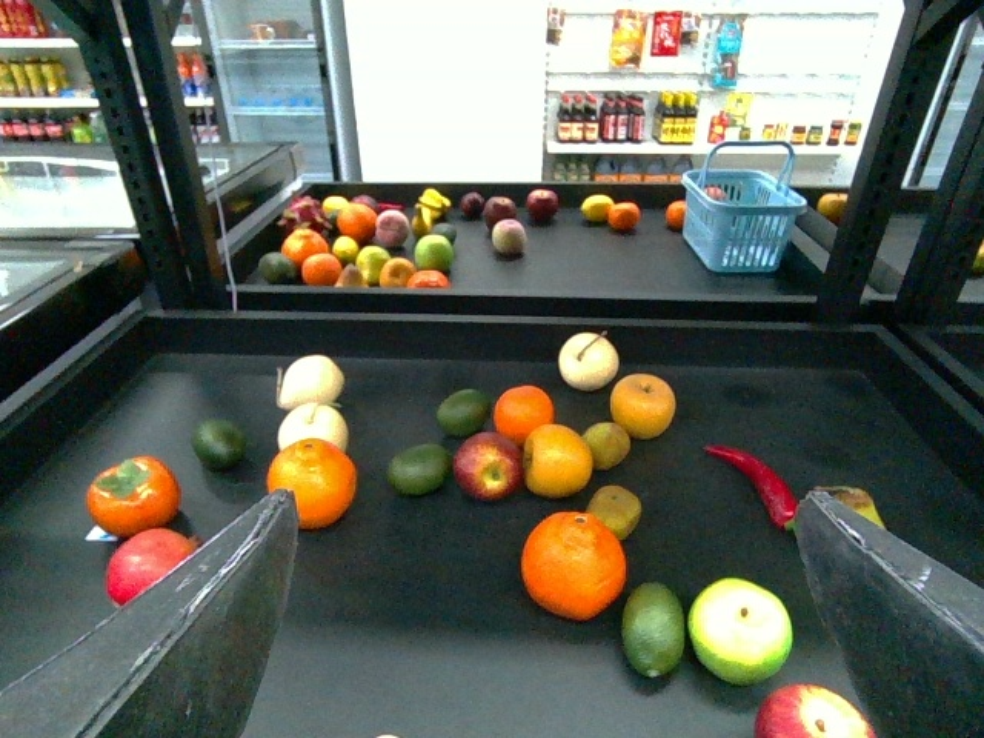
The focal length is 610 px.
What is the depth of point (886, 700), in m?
0.081
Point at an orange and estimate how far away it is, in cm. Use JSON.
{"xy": [572, 565], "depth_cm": 54.5}
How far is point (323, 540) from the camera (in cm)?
66.1
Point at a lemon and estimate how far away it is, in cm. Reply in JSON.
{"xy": [595, 206], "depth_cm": 158.3}
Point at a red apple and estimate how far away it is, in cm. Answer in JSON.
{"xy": [486, 465], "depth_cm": 68.1}
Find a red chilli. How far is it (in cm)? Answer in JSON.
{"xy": [777, 495], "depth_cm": 68.2}
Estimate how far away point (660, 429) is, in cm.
79.3
